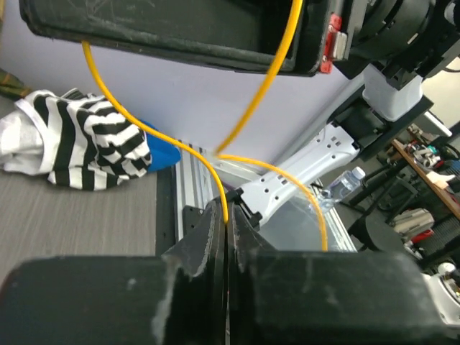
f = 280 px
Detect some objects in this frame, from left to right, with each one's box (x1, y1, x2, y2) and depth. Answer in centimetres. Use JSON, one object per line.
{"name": "black white striped cloth", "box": [16, 90, 152, 190], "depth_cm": 43.1}
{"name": "blue plastic object", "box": [142, 121, 181, 172], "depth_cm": 56.7}
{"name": "black stool", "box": [348, 214, 405, 252], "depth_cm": 157.8}

